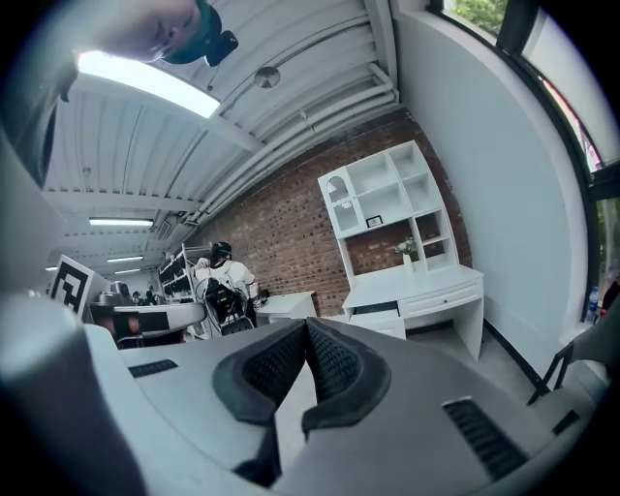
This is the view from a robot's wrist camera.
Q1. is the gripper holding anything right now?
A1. no, nothing

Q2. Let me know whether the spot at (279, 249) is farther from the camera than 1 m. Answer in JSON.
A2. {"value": true}

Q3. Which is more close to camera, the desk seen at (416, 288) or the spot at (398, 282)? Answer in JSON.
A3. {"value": "desk seen at (416, 288)"}

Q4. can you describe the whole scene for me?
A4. it's a fisheye view of a large indoor room with a brick wall, a white ribbed ceiling and long bright lights. a white desk with a shelf unit on top stands against the wall, and someone with gear on their back is working further left. part of another person's face shows at the top left, and dark gripper fingers are in the foreground.

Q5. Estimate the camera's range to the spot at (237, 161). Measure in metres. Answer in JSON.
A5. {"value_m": 1.93}

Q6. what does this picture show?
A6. a wide-angle gripper camera view of a room with a white desk and hutch by a brick wall and a person standing in the background.

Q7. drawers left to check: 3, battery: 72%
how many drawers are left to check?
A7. there are 3 drawers left to check.

